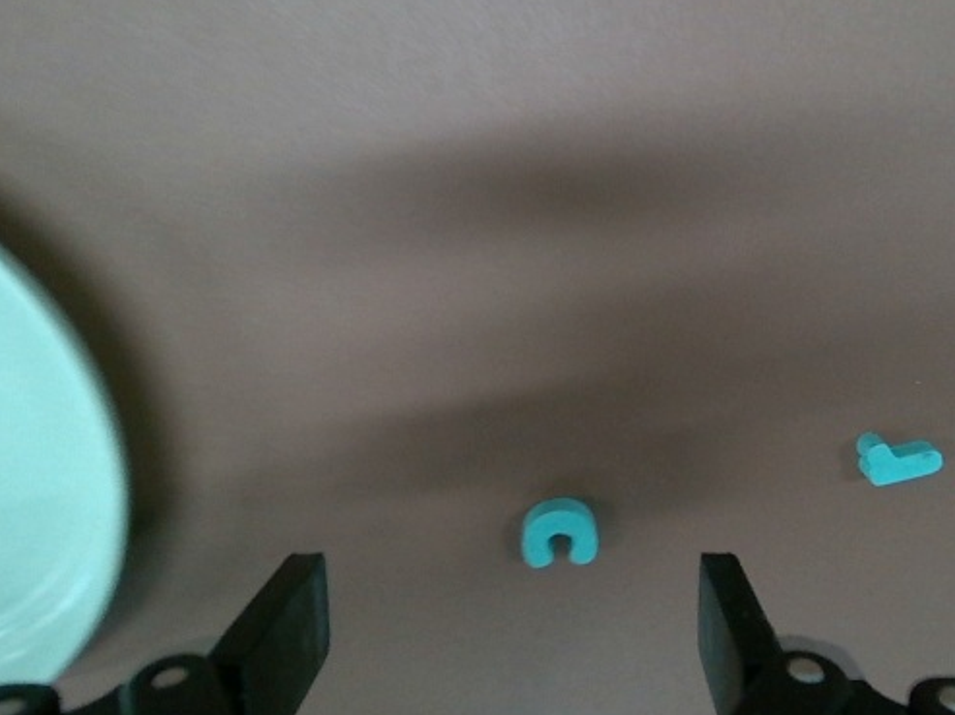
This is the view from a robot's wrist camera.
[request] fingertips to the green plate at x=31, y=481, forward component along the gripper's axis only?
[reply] 61 mm.
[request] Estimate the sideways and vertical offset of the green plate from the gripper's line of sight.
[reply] Left: 150 mm; up: 1 mm.
